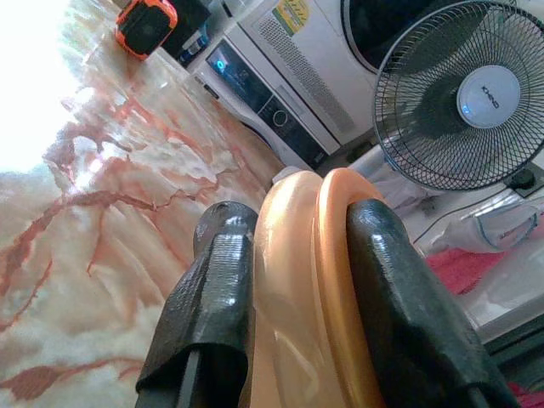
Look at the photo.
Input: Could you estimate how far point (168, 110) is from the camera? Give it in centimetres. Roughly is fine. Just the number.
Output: 48
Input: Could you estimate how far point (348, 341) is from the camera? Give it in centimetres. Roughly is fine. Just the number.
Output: 6
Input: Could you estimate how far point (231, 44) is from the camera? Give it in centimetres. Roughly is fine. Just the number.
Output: 79
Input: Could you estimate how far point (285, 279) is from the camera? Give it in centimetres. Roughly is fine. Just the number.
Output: 7
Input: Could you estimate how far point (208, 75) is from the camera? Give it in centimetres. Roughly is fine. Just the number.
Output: 79
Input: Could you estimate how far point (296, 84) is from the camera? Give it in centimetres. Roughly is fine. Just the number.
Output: 86
